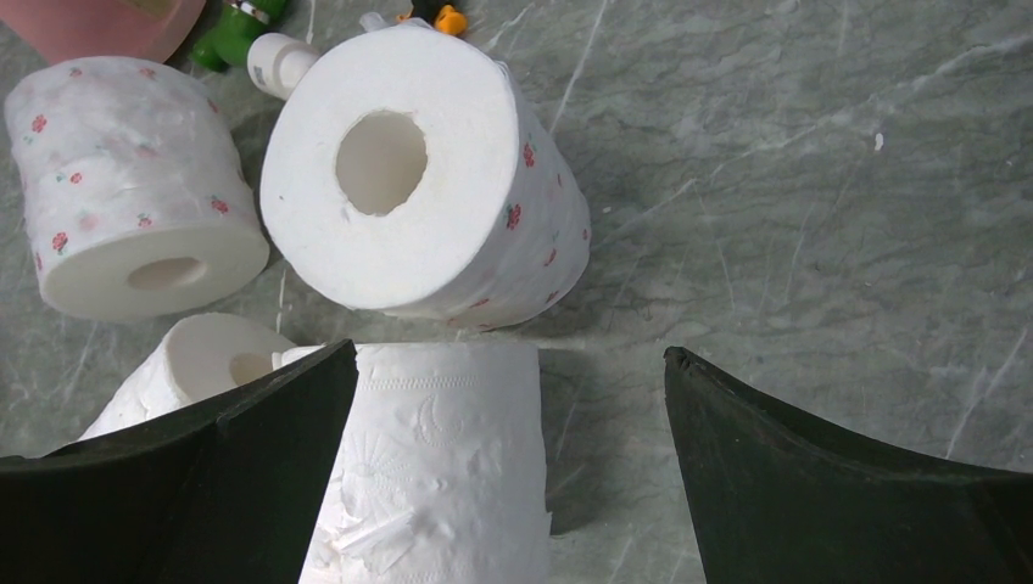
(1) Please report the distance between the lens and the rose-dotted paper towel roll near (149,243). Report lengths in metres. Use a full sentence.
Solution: The rose-dotted paper towel roll near (149,243) is at a depth of 0.271m.
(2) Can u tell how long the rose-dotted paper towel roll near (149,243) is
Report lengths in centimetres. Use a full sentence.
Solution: Tip to tip, the rose-dotted paper towel roll near (149,243) measures about 15.1cm.
